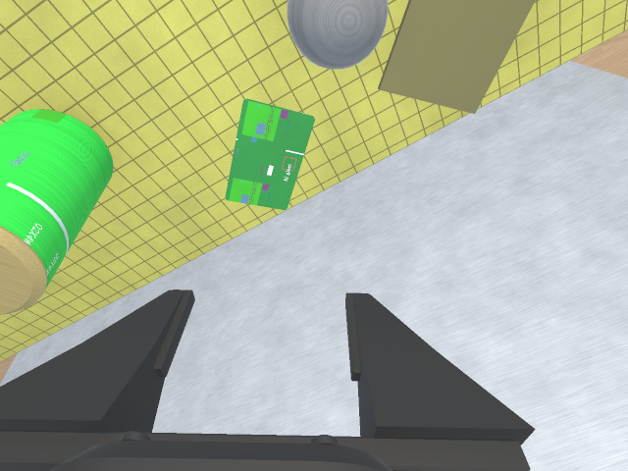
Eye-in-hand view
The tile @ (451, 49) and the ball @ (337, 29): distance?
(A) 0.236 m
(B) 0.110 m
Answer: (B) 0.110 m
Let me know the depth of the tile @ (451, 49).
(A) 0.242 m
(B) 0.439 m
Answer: (A) 0.242 m
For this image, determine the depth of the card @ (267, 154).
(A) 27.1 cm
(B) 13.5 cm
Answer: (A) 27.1 cm
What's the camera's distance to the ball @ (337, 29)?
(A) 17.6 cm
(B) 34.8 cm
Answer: (A) 17.6 cm
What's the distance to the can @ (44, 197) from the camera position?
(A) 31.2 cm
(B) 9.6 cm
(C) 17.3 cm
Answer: (C) 17.3 cm
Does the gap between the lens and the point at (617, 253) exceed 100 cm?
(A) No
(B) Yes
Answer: (A) No
